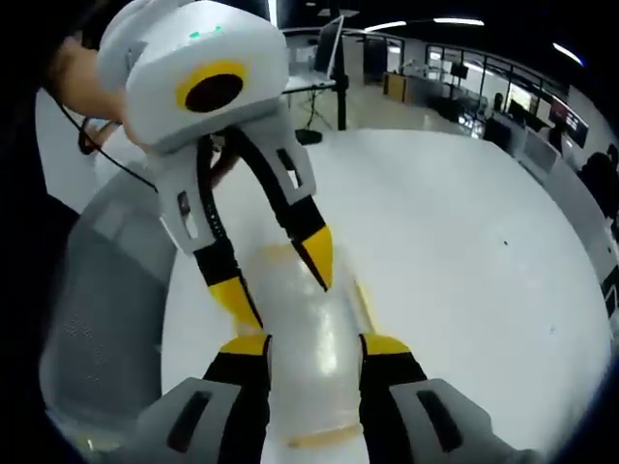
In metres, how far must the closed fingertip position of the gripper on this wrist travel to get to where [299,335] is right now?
0.105

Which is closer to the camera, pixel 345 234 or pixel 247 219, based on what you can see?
pixel 345 234

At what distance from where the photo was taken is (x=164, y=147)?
7.6 centimetres

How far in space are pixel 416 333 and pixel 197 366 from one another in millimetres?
266

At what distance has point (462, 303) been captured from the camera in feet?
0.702

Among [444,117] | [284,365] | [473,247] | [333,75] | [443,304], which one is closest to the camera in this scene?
[284,365]

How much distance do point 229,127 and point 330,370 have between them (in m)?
0.233

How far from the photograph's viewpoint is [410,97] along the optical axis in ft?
10.722

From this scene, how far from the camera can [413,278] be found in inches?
9.77

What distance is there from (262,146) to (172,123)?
0.060 meters

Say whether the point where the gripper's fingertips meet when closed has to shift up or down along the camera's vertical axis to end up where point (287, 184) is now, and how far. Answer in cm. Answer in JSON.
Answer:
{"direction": "up", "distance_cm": 8.9}

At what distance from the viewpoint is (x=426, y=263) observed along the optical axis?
261 mm

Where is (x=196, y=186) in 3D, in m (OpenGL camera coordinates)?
(-0.067, 0.030, -0.102)

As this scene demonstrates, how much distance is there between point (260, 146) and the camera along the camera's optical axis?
0.113 metres

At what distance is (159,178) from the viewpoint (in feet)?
0.293

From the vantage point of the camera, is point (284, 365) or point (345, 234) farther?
point (345, 234)

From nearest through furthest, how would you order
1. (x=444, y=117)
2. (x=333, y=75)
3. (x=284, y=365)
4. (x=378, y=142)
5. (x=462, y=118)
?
(x=284, y=365)
(x=378, y=142)
(x=333, y=75)
(x=462, y=118)
(x=444, y=117)

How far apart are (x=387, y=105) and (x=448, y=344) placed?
4459mm

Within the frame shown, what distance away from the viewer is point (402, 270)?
0.847 feet

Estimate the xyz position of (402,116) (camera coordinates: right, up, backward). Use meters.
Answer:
(1.592, 2.154, -2.909)

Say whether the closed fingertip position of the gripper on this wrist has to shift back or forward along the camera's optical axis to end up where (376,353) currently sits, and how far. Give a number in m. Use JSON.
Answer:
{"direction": "back", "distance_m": 0.043}

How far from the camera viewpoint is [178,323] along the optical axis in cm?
22.0

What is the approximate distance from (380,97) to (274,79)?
202.06 inches

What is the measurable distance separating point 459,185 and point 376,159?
216 millimetres

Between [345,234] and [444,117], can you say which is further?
[444,117]

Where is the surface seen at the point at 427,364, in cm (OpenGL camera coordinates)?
(13.1, -14.5, -17.3)

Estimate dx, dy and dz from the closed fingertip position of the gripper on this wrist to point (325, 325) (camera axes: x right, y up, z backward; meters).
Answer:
(0.003, -0.045, -0.092)
